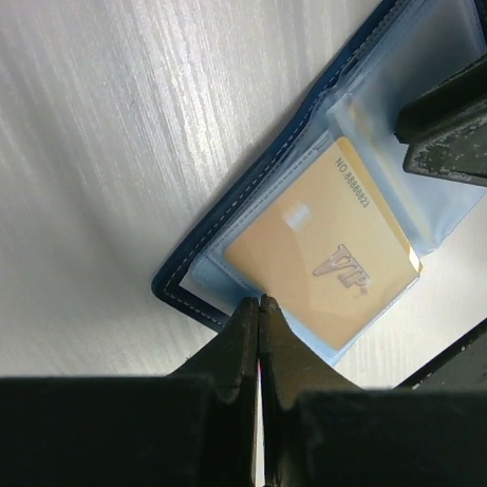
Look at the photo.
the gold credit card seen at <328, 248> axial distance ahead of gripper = 0.7in.
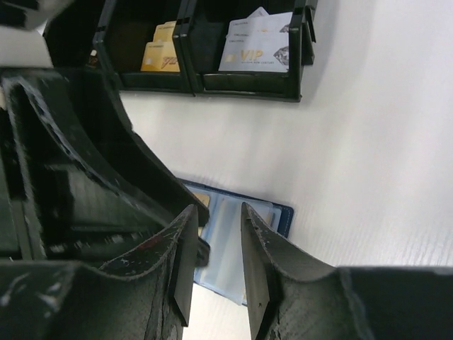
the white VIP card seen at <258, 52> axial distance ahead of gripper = 8.6in.
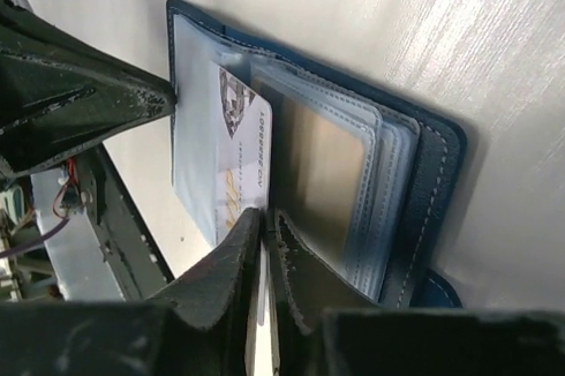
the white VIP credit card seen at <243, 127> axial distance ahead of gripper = 1.0in.
